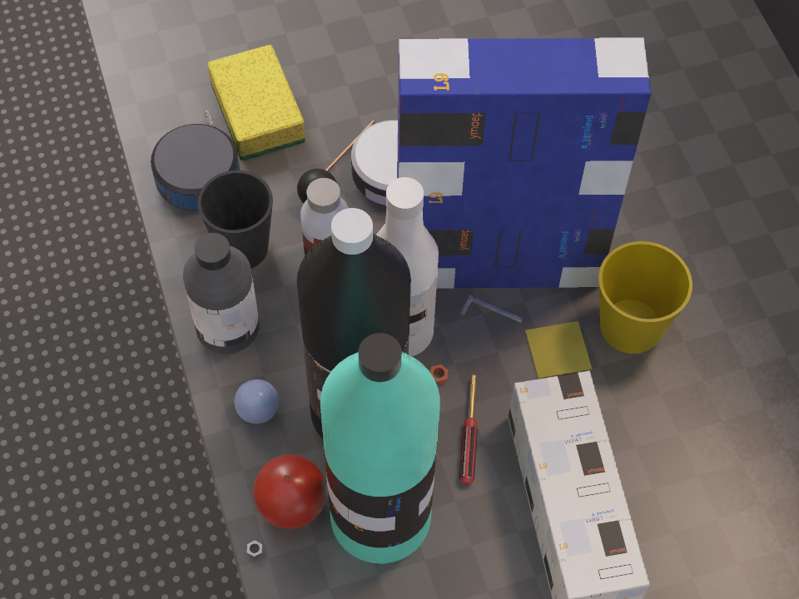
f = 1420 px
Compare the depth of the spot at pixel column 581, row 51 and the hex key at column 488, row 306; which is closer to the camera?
the spot at pixel column 581, row 51
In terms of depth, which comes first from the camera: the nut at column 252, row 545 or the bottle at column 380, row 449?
the bottle
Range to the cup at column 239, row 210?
1.37 meters
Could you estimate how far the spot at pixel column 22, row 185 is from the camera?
2.28 meters
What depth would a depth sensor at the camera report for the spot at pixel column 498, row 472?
1.27 meters
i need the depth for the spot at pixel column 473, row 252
1.30 meters
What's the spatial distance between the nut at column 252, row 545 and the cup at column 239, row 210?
0.33 meters
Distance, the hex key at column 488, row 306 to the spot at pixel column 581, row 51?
0.31 meters
